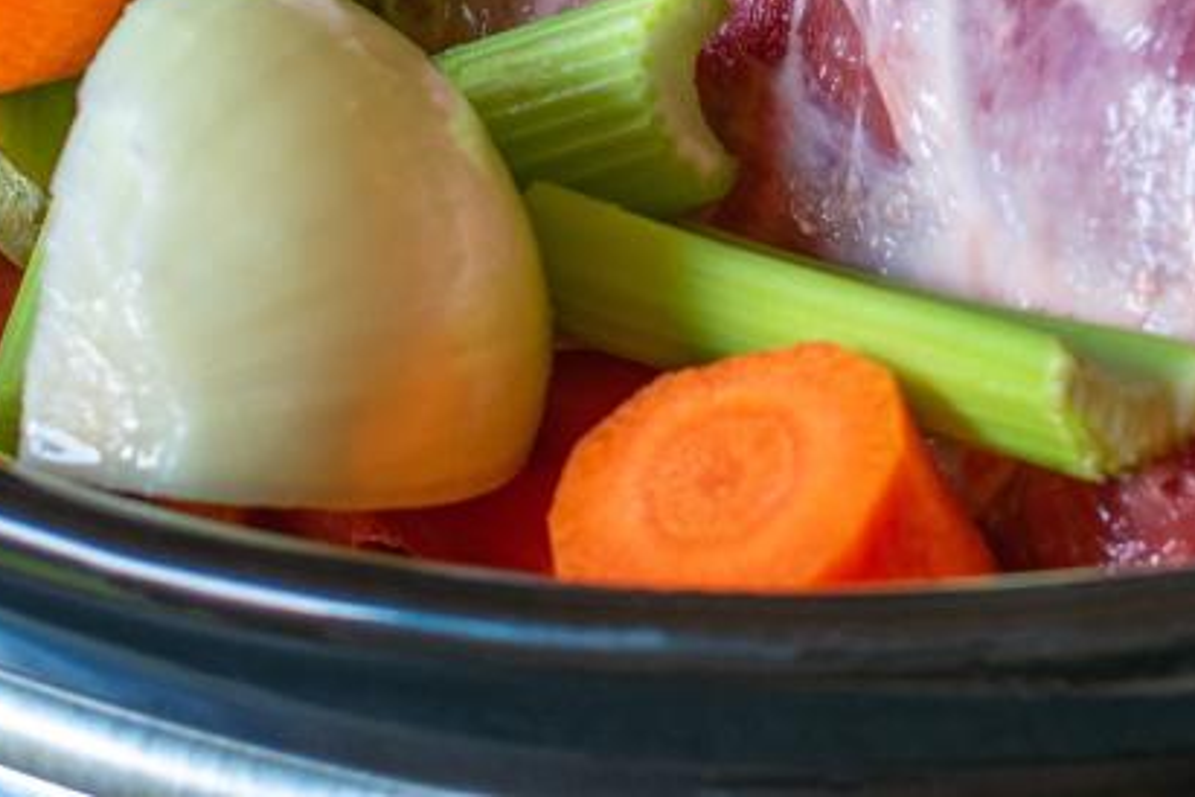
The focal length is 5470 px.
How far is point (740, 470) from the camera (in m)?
0.49
